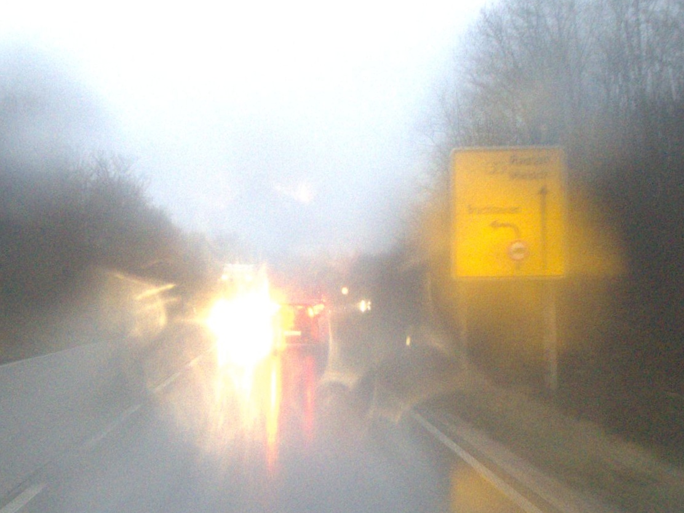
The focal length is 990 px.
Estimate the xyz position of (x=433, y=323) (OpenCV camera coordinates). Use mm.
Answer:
(1824, 1285, 19966)

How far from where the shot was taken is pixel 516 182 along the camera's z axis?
19932 mm

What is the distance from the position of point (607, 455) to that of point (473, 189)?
35.9 feet

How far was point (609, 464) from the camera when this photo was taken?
30.1 ft

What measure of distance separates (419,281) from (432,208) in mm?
1413

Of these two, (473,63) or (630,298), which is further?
(630,298)

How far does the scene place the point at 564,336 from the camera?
19784 millimetres

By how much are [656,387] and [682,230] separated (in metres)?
2.91

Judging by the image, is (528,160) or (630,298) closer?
(528,160)

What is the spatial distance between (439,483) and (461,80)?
24.9ft

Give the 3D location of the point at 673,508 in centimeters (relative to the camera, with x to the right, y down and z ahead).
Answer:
(251, 182, 759)

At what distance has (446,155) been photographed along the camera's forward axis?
65.5 ft

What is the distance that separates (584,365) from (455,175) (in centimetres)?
439

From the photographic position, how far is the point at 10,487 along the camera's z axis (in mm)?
7491

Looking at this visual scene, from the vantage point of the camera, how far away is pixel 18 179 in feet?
128

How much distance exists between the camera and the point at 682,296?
18566 millimetres

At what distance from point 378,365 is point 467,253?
9.09 ft

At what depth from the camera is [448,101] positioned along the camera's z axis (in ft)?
65.3

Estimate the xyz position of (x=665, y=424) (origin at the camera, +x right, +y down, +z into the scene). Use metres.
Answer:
(5.47, 2.72, 16.99)

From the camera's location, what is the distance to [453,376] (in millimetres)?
19721
